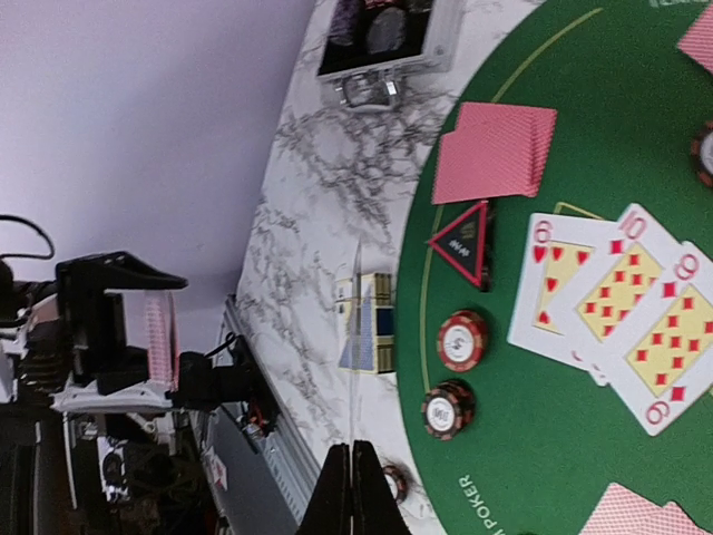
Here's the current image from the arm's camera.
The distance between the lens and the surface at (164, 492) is 2553 millimeters.
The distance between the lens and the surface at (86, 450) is 850 millimeters.
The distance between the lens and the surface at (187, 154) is 608 millimeters.
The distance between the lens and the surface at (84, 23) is 418 millimeters.
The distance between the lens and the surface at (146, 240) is 644 millimeters.
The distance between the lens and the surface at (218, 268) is 739 millimeters.
